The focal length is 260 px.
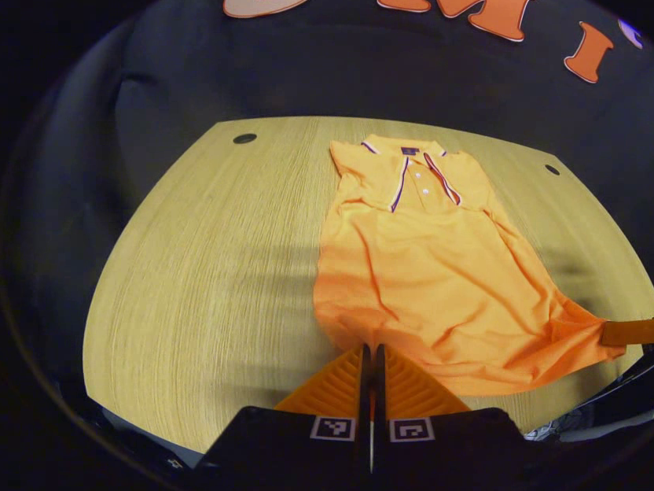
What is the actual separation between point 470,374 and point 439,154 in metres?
0.478

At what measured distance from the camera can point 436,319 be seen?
0.236m

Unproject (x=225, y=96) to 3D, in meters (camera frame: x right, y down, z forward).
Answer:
(-0.315, -0.477, 0.564)

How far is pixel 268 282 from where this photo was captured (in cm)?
28.0

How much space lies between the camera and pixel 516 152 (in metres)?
0.547

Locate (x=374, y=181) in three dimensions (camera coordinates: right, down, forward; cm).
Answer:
(7.4, -11.8, 38.9)

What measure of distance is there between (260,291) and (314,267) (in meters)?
0.070

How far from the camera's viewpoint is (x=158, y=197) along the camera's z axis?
15.43 inches

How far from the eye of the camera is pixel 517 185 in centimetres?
42.2

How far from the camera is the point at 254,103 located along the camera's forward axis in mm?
592

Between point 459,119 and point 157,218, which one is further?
point 459,119

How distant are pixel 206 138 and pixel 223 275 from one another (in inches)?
19.50

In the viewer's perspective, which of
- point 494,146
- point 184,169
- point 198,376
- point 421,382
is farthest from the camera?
point 494,146

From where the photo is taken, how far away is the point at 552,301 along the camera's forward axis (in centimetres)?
22.2

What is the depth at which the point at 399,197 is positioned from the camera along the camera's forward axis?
37.2 cm

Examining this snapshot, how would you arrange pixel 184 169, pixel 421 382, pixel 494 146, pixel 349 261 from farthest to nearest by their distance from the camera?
1. pixel 494 146
2. pixel 184 169
3. pixel 349 261
4. pixel 421 382

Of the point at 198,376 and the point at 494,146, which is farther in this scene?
the point at 494,146

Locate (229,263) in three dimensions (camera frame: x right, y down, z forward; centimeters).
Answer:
(-12.3, 2.4, 29.8)

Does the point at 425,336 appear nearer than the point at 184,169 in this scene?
Yes

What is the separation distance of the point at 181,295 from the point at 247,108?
2.022 ft

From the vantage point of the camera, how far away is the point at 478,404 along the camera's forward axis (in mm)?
166

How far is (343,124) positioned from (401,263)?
49.2 cm

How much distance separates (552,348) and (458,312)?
12.7 centimetres
